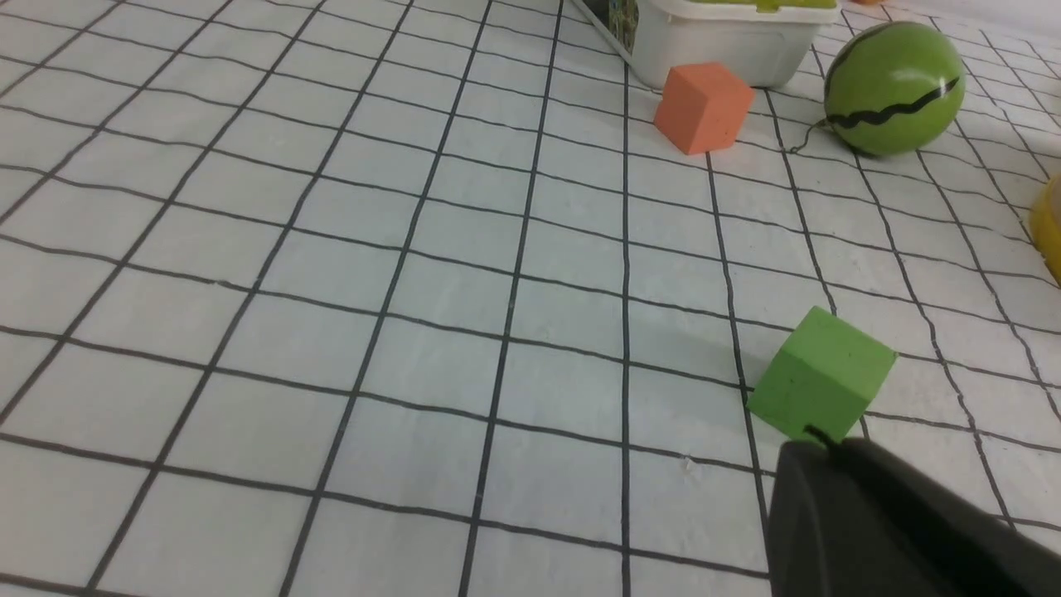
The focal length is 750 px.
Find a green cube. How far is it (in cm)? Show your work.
Position in the image: (821, 377)
Endpoints: (786, 435), (856, 328)
Span in the image = sqrt((856 - 786)^2 + (435 - 328)^2) = 128 px
Real span ≈ 4.8 cm
Distance from the camera = focal length * real span / span in the image = 750 * 4.8 / 128 = 28.1 cm
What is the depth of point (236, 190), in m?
0.320
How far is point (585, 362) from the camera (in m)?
0.289
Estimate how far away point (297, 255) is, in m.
0.299
